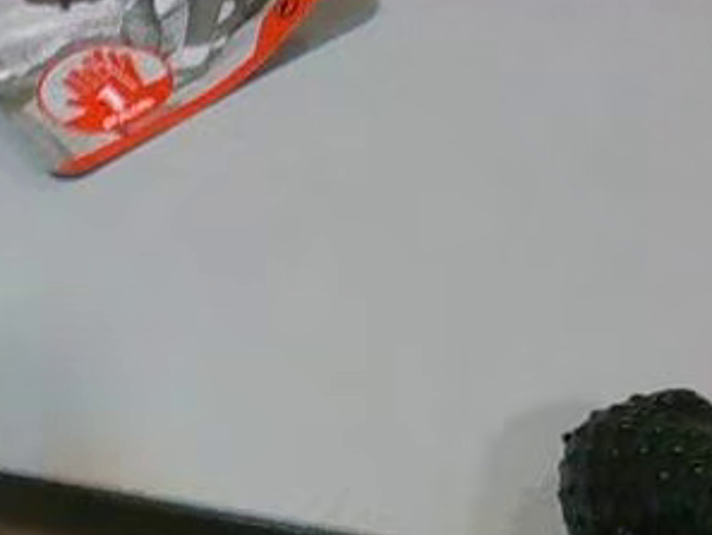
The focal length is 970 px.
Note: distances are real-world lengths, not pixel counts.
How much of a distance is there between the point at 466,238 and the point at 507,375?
0.030m

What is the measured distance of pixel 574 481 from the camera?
0.101m

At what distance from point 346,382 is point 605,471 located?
4.9cm

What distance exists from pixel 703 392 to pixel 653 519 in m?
0.046

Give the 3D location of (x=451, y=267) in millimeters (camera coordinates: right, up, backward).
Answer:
(14, 0, -151)

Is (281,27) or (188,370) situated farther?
(281,27)

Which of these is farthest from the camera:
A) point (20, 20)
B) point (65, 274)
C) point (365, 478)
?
point (20, 20)

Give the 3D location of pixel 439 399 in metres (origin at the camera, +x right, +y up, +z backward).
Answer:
(0.011, -0.018, -0.134)

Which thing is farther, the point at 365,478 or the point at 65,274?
the point at 65,274

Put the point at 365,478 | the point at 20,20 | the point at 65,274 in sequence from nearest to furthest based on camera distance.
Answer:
the point at 365,478, the point at 65,274, the point at 20,20

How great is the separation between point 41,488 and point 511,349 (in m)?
0.072

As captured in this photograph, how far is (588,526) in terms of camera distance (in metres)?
0.097

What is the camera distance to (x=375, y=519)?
129 millimetres

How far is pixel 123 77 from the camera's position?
188 millimetres

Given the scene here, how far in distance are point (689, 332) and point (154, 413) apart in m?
0.075

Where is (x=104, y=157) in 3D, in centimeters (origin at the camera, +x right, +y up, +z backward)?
(-4.7, 2.1, -17.6)

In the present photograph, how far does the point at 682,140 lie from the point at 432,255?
4.4cm

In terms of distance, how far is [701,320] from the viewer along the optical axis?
13.8 centimetres

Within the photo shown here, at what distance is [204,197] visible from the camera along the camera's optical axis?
0.169 m

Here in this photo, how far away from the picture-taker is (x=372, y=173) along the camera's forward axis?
171 millimetres

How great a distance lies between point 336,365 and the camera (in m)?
0.140

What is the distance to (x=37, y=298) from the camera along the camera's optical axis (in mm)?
158

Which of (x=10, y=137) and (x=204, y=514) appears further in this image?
(x=10, y=137)
